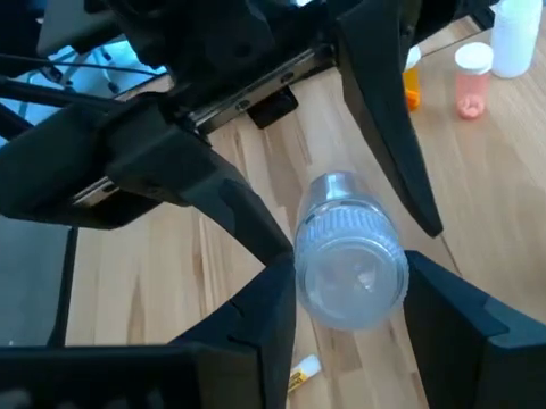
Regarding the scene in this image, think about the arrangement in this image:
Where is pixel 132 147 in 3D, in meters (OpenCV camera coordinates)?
(-0.048, -0.020, 0.132)

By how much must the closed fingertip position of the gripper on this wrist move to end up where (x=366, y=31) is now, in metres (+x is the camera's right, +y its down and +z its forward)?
(0.009, -0.078, 0.015)

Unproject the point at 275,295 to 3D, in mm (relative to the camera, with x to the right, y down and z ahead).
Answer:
(1, 19, 77)

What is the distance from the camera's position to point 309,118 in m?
0.567

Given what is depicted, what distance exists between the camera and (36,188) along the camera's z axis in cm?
13.6

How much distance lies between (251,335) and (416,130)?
298mm

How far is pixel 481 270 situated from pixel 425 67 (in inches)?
8.04

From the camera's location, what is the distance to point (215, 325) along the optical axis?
0.215ft

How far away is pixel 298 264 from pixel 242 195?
5.4 cm

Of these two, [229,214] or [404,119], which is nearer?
[404,119]

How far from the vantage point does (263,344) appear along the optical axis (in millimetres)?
62

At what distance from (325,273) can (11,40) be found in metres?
2.386

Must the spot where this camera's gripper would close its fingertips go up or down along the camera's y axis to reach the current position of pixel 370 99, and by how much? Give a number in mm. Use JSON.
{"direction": "up", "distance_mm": 55}

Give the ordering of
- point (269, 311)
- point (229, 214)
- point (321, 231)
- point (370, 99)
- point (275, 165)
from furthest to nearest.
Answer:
point (275, 165) → point (229, 214) → point (370, 99) → point (321, 231) → point (269, 311)

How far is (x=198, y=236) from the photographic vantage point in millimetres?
546

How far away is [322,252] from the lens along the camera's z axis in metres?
0.095

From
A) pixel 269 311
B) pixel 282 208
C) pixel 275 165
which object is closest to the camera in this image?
pixel 269 311

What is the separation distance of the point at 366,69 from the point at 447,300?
0.276 ft

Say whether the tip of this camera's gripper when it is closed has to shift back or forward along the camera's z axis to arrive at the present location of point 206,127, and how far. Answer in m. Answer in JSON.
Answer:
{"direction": "forward", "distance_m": 0.038}

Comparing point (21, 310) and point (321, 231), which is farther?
point (21, 310)

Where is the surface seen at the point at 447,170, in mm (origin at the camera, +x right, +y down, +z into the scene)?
(142, -27, 285)

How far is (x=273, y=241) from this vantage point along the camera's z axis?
14.9cm

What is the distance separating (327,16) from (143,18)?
2.43 inches

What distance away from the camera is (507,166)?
26.7cm

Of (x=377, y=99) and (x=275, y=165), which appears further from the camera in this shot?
(x=275, y=165)

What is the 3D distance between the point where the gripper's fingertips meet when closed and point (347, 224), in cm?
1.6

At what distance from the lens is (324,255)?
9.5cm
